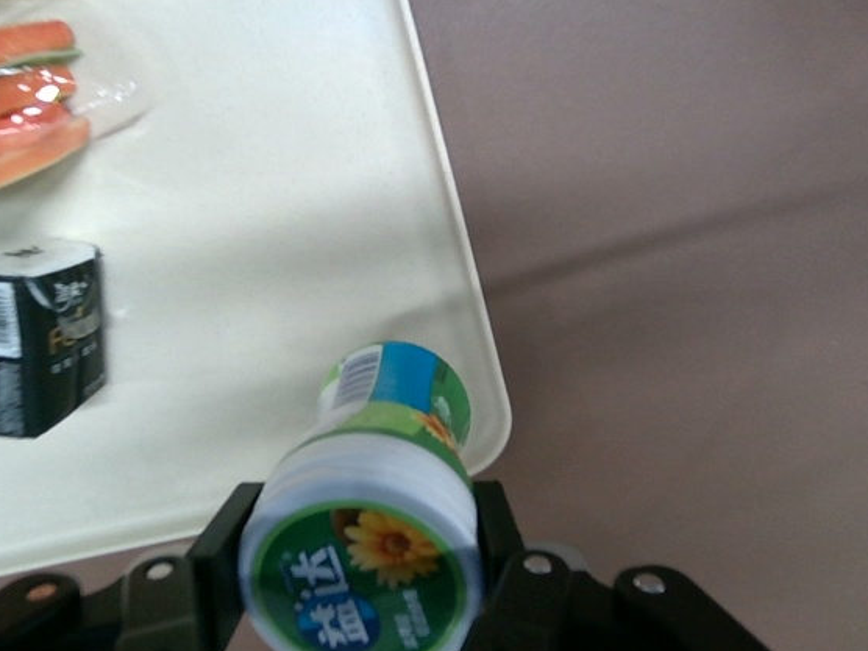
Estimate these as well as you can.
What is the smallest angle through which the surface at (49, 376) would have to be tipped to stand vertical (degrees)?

10°

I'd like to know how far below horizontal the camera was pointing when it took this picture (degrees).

69°

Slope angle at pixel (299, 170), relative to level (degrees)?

0°

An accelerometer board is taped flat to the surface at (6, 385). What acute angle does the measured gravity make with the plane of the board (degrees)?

89°

